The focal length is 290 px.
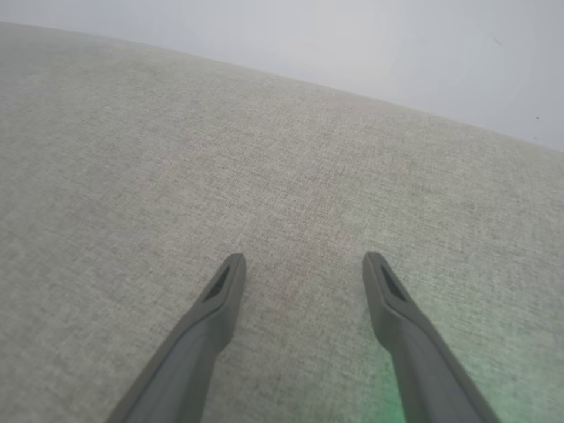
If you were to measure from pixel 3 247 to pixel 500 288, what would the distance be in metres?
0.201

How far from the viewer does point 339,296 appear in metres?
0.109

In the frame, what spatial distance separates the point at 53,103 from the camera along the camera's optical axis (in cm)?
19.1

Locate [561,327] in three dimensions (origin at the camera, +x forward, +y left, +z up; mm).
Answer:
(103, -107, -45)

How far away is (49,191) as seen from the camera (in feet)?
0.458

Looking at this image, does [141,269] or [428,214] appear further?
[428,214]

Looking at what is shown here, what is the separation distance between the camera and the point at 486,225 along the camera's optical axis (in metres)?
0.135

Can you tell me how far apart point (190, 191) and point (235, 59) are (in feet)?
1.153

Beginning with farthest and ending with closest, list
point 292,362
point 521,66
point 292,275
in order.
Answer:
1. point 521,66
2. point 292,275
3. point 292,362

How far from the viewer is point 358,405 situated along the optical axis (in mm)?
87

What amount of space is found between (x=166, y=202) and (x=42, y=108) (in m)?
0.126

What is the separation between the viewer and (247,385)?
8.9 cm

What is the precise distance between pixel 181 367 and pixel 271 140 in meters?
0.132

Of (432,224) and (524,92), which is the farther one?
(524,92)

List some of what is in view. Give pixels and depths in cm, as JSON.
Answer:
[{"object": "plain pale wall", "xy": [392, 52], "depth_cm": 33.7}]

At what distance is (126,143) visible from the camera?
0.166 meters

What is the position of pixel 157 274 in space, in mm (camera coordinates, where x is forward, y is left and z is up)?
(112, 46, -24)

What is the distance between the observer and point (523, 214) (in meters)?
0.141
